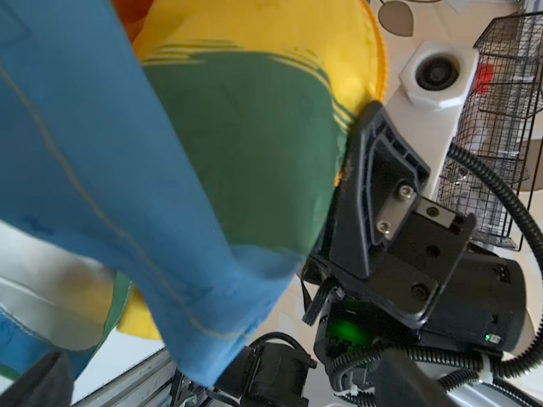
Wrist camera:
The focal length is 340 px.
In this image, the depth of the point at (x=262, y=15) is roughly 11 centimetres.
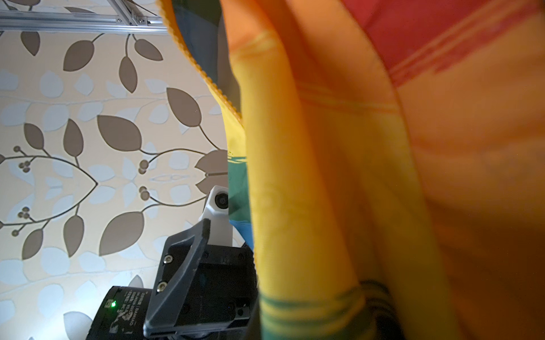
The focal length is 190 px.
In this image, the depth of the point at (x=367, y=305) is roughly 6 centimetres.
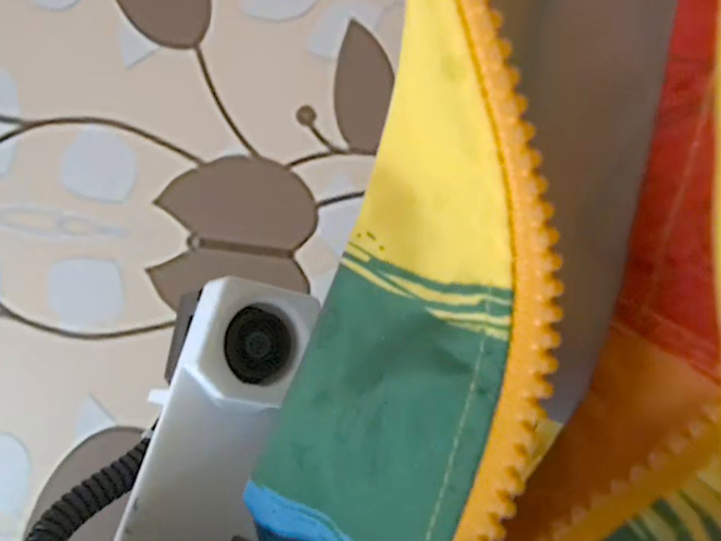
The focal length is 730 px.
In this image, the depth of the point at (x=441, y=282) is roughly 12 centimetres.
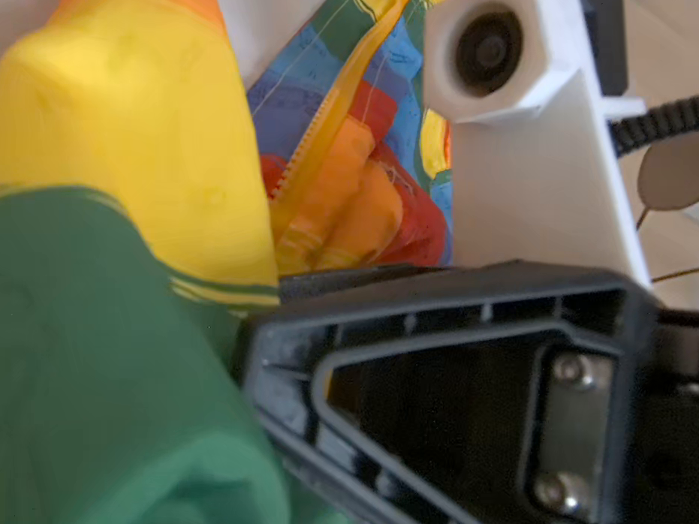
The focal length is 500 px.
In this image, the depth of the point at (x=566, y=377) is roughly 13 centimetres.
